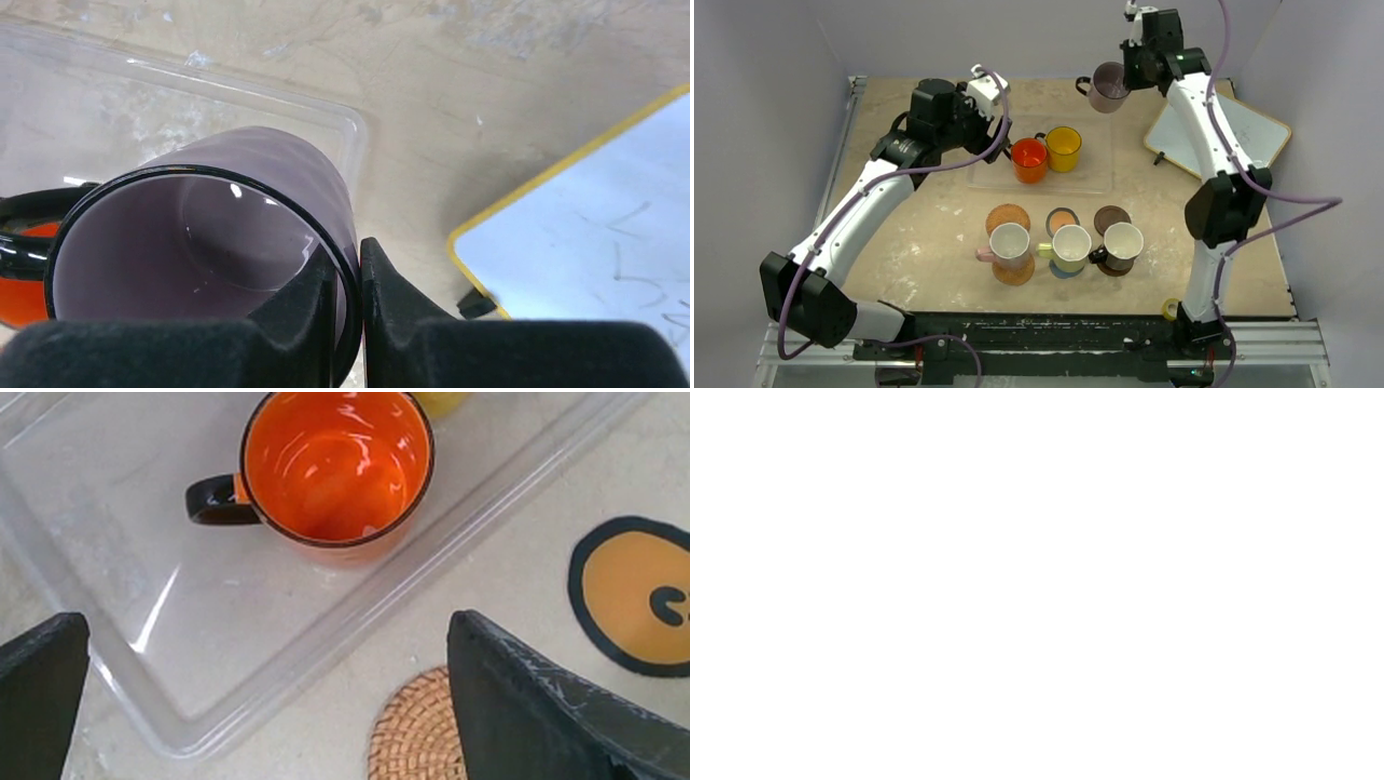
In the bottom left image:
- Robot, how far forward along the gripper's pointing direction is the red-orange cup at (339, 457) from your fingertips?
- 21.0 cm
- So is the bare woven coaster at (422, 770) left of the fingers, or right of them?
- right
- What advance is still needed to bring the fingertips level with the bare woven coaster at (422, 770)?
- 6.8 cm
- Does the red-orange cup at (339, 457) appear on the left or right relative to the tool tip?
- right
